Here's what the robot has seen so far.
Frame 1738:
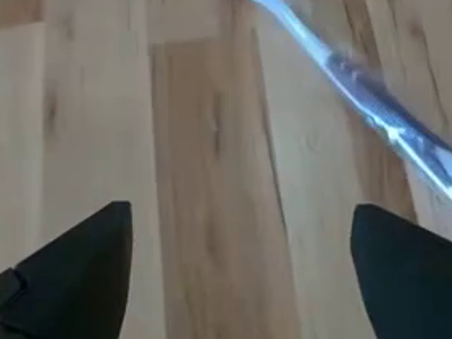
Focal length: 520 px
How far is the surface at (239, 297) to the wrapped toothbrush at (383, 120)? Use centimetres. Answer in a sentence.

A string stretched from the surface at (239, 297) to the wrapped toothbrush at (383, 120) would measure 7.8 cm.

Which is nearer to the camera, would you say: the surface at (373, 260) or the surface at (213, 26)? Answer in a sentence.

Between the surface at (213, 26) and the surface at (373, 260), the nearer to the camera turns out to be the surface at (373, 260).

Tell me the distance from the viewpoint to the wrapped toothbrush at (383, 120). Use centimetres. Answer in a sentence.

From where the picture was taken, the wrapped toothbrush at (383, 120) is about 18.3 cm away.

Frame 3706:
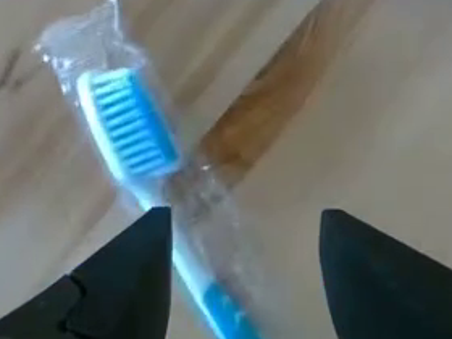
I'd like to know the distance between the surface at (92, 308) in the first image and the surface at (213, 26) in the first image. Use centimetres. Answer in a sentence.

The distance from the surface at (92, 308) in the first image to the surface at (213, 26) in the first image is 15.2 cm.

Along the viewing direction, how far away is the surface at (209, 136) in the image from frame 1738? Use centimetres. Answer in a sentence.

The depth of the surface at (209, 136) in the image from frame 1738 is 19.5 cm.

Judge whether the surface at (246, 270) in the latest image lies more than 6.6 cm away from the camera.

Yes

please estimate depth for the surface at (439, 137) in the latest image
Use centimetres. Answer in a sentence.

The camera is separated from the surface at (439, 137) in the latest image by 14.9 cm.

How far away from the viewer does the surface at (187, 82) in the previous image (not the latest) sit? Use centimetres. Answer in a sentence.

The camera sees the surface at (187, 82) in the previous image (not the latest) at a depth of 20.2 cm.

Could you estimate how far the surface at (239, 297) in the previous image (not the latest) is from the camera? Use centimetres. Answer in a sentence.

The camera is separated from the surface at (239, 297) in the previous image (not the latest) by 17.7 cm.

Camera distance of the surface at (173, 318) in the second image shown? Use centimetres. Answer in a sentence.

Measured from the camera, the surface at (173, 318) in the second image shown is 15.2 cm away.

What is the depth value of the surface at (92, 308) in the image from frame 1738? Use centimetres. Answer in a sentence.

The surface at (92, 308) in the image from frame 1738 lies at roughly 8.0 cm from the camera.

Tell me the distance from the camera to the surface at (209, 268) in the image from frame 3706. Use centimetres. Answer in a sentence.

The distance from the camera to the surface at (209, 268) in the image from frame 3706 is 14.9 cm.

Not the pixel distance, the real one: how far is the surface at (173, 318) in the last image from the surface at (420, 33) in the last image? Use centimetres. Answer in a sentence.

The straight-line distance between the surface at (173, 318) in the last image and the surface at (420, 33) in the last image is 10.5 cm.

